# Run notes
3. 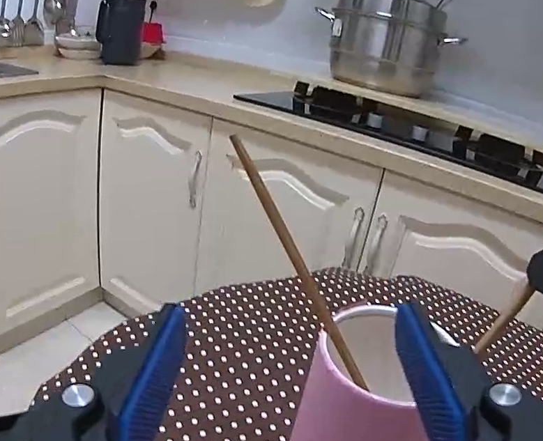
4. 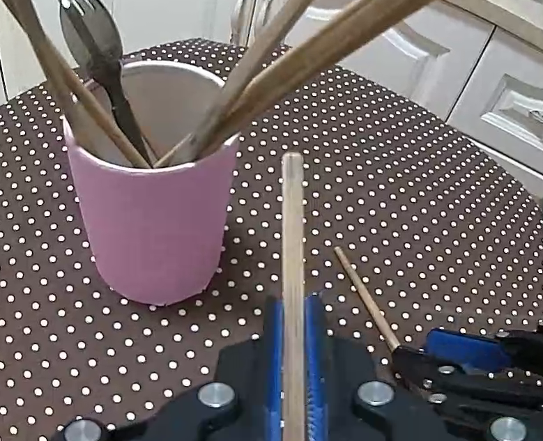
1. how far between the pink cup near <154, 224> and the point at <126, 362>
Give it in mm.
approx. 87 millimeters
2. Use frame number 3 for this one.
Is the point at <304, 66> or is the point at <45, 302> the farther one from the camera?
the point at <304, 66>
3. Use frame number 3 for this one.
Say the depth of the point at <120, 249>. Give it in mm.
approx. 1274 millimeters
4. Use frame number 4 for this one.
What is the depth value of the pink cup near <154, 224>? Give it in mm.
approx. 185 millimeters
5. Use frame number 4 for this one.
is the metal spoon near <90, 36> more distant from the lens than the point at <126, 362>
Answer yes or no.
no
